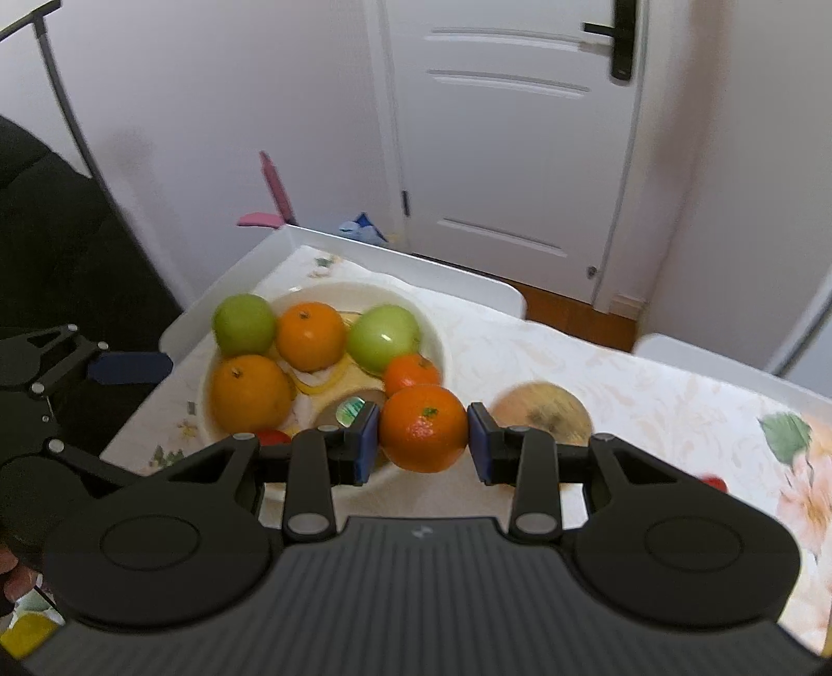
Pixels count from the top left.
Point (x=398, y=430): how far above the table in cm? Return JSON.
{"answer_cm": 13.7}
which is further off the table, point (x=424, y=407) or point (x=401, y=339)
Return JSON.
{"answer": "point (x=424, y=407)"}
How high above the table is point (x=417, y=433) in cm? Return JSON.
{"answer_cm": 13.9}
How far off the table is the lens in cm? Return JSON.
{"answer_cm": 25.7}
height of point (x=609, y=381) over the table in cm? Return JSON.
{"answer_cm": 0.0}
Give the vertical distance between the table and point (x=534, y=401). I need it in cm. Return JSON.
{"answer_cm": 5.9}
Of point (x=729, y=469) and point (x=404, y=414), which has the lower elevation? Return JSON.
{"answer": "point (x=729, y=469)"}
